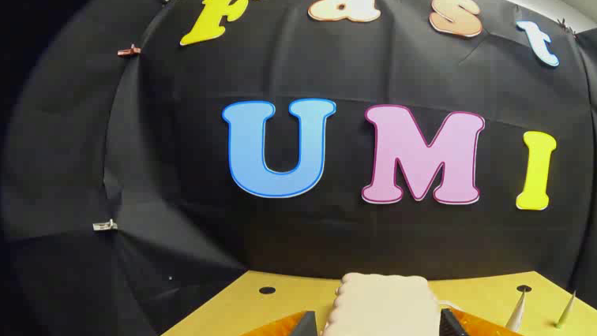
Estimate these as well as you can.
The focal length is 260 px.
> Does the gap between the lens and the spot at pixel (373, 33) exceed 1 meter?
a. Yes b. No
b.
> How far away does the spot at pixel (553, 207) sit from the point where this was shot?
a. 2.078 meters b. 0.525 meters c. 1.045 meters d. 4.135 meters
b.
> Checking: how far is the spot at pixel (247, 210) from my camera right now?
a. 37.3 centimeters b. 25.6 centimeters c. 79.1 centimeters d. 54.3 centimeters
c.
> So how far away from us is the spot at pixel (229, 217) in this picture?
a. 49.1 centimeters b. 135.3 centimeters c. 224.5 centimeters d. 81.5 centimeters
d.
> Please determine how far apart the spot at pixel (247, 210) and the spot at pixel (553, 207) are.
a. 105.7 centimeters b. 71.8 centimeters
a.
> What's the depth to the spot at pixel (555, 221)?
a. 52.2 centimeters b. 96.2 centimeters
a.
